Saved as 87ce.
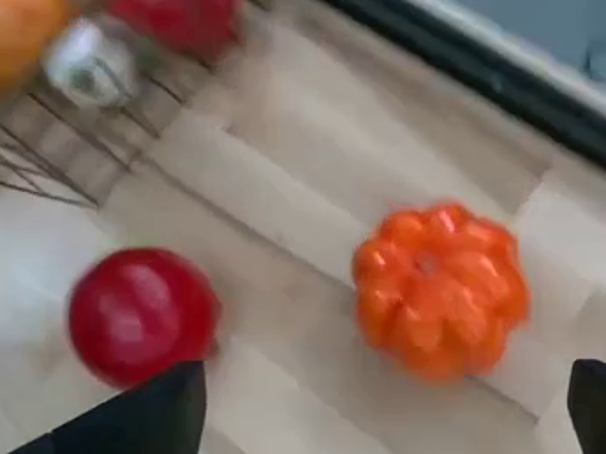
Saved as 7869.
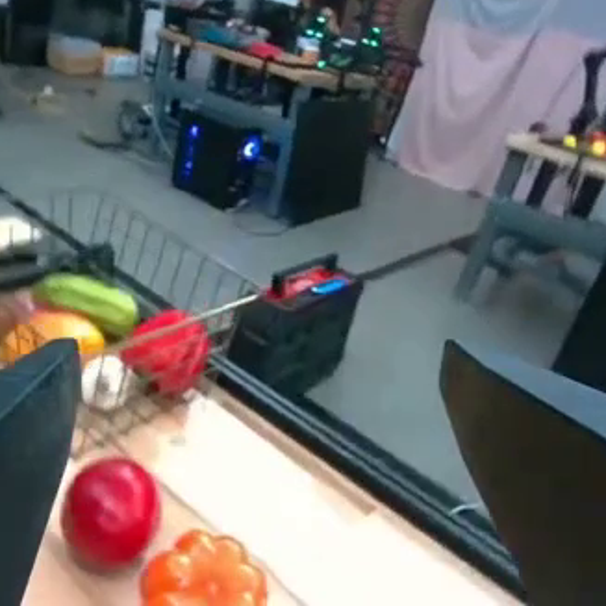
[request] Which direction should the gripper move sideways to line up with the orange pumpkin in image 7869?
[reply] Left.
